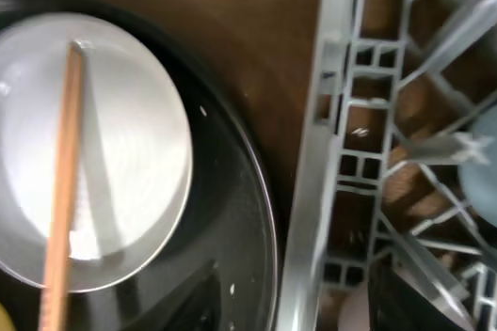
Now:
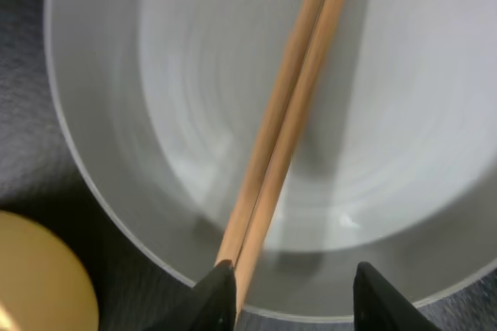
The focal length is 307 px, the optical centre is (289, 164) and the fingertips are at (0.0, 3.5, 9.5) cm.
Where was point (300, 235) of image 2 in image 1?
[109, 243]
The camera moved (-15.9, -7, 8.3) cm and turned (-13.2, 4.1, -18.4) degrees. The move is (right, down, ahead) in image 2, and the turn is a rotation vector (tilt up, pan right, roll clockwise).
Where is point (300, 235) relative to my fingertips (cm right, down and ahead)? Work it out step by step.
Same point in image 1: (109, 243)
Lens distortion: small
With the camera's turn undone = (109, 243) rotated by (13.2, -4.1, 18.4) degrees = (75, 108)
Disparity in x = 75 - 300 = -225 px
Pixels from centre = 75 - 289 = -214 px
Depth = (focal length * move right - pixels from centre * move ahead) / disparity = (307 * (-15.9) - (-214) * 8.3) / (-225) = (-4881.3 - (-1776.2)) / (-225) = -3105.1 / (-225) = 13.8 cm
Right of the camera = (x - centre x) * depth / focal length = (300 - 289) * 13.8 / 307 = 0.5 cm
Down from the camera = (y - centre y) * depth / focal length = (235 - 164) * 13.8 / 307 = 3.2 cm
Offset = (right, down, depth) - fingertips = (0.5, 3.2, 13.8) - (0.0, 3.5, 9.5) = (0.5, -0.3, 4.3) cm
Between the fingers? no
